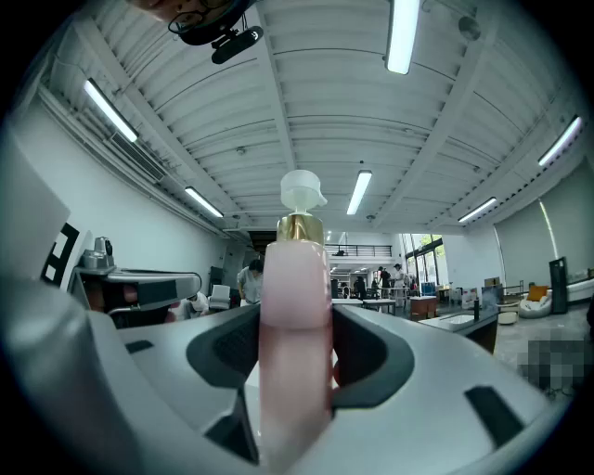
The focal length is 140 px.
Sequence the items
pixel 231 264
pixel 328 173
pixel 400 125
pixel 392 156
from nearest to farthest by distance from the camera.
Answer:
1. pixel 400 125
2. pixel 392 156
3. pixel 328 173
4. pixel 231 264

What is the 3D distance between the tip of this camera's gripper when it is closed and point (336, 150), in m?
2.18

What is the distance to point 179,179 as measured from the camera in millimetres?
2279

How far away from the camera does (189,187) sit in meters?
2.13

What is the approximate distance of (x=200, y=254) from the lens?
12.935 feet

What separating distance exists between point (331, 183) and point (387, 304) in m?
3.01

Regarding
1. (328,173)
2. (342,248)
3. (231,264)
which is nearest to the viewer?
(328,173)

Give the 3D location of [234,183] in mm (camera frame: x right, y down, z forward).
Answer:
(-1368, -1125, 2591)

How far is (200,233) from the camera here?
3.99 metres

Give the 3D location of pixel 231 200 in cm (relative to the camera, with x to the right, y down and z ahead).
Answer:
(-169.5, -90.9, 313.4)

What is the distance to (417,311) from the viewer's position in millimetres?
2813

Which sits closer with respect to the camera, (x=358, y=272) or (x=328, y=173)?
(x=328, y=173)

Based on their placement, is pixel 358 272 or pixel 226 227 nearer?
pixel 226 227

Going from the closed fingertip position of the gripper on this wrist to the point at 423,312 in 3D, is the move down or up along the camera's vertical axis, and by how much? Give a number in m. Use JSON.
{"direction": "down", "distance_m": 1.846}

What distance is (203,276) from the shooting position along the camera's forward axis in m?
4.06

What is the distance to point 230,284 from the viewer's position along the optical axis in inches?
195.99

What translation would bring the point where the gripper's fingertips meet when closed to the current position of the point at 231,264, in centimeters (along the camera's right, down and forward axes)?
(-282.7, 102.7, 518.1)

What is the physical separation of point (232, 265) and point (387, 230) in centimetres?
569.7

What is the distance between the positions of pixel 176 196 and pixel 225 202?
63.76 inches

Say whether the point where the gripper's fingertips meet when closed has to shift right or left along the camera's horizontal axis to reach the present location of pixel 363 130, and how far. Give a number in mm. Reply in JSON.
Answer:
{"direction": "right", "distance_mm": 781}

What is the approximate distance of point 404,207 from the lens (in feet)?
9.53

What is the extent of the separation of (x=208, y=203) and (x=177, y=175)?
0.91 meters

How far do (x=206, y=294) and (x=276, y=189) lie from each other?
167.41 inches

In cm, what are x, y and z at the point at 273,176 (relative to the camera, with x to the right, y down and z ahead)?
(-51.4, -112.5, 241.0)

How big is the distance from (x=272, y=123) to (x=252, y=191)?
1.61 meters

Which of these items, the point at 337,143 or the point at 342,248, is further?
the point at 342,248

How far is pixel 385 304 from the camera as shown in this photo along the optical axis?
2846 millimetres
